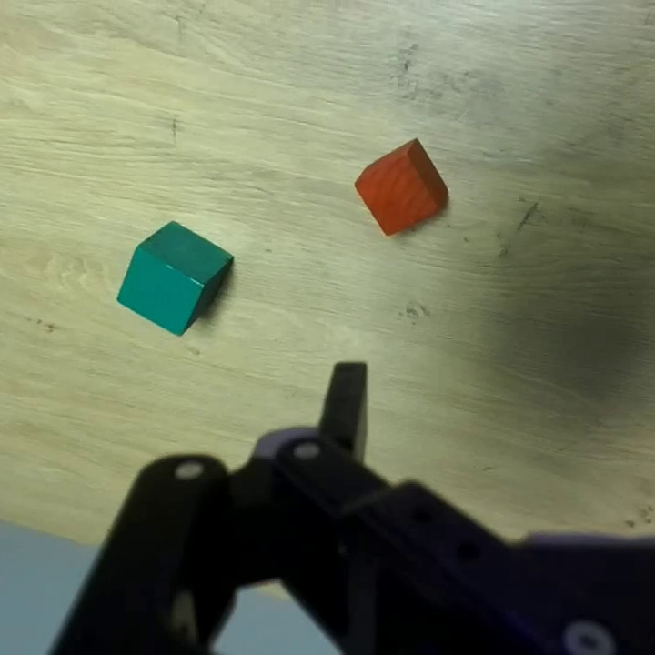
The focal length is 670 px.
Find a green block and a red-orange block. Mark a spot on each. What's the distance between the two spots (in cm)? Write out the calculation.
Green block: pixel (173, 281), depth ≈ 44.4 cm
Red-orange block: pixel (403, 189), depth ≈ 39.6 cm
Difference across the image ≈ 16.2 cm
Depth difference = 44.4 - 39.6 = 4.8 cm
Distance = √(difference across the image² + depth difference²) = √(16.2² + 4.8²) = 16.9 cm
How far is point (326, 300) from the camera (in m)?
0.49
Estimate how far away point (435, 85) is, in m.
0.40
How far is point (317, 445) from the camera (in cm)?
11.7
